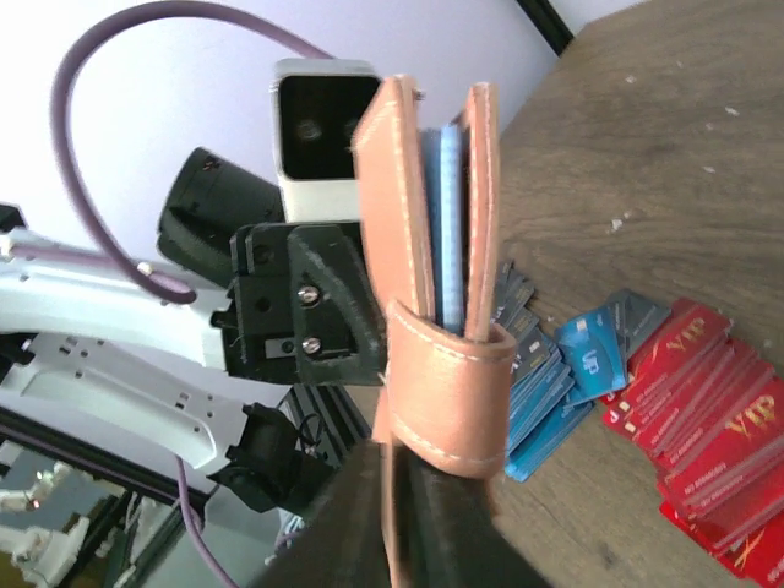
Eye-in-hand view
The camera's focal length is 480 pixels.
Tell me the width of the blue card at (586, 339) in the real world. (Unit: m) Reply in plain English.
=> Close to 0.042 m.
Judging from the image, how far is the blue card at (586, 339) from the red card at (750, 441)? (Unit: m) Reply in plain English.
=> Roughly 0.146 m.
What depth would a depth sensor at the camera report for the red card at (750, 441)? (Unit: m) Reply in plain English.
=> I'd estimate 0.268 m.
